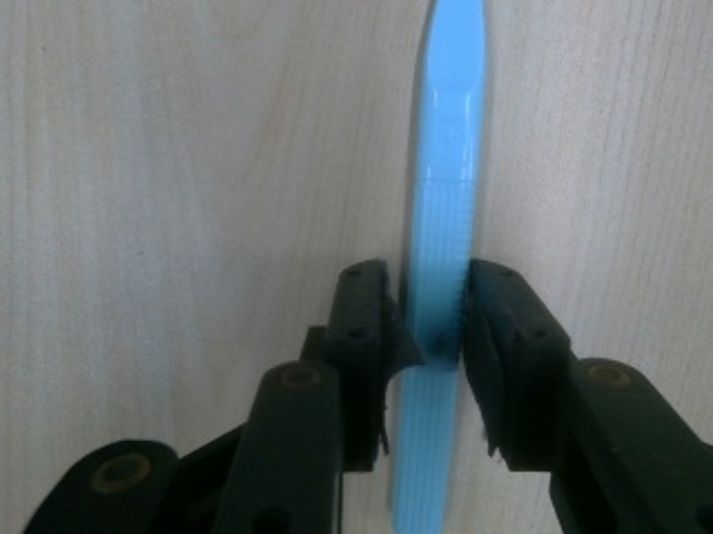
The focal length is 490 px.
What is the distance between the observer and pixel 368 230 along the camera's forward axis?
10.9 centimetres

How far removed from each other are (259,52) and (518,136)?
5.8cm

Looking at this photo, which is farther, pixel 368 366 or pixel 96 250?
pixel 96 250

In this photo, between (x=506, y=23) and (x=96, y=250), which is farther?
(x=96, y=250)

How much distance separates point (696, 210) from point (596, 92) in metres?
0.036

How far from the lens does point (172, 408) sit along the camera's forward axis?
12.4 centimetres

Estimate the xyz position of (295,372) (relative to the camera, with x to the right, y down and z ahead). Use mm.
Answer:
(-9, 15, 69)

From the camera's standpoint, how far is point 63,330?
0.395 ft

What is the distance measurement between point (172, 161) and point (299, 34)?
3.9cm

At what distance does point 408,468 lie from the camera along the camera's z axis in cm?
9.5

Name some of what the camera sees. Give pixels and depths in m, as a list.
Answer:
- blue handle (448, 167): 0.084 m

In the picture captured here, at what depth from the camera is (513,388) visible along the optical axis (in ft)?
0.230

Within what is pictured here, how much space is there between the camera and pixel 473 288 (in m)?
0.089

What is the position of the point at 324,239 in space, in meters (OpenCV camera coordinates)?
(-0.007, -0.006, 0.111)

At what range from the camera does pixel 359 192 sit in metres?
0.109

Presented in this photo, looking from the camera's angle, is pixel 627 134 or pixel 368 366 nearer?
pixel 368 366

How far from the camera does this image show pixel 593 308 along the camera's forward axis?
11.3 centimetres
